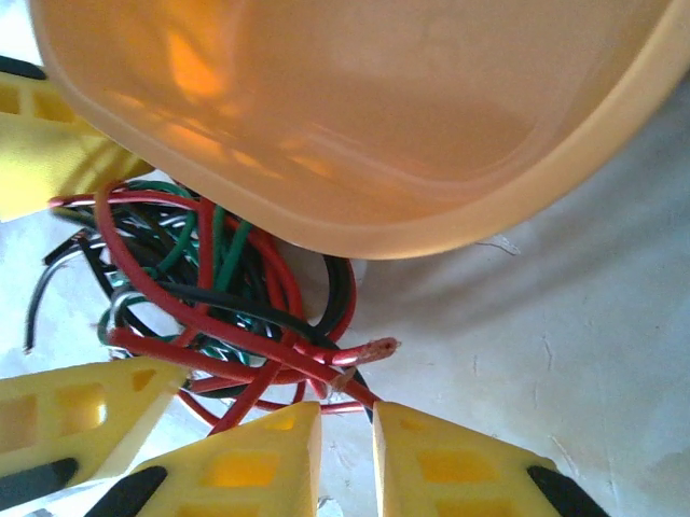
Question: What's the range from the camera to pixel <191, 429> in inches? Number only.
Answer: 7

Question: Camera distance of pixel <350, 475> in inches? Number only.
Answer: 6

Question: What is the true 3D distance from pixel <254, 75> to pixel <350, 475> in inches? Number only.
Answer: 6

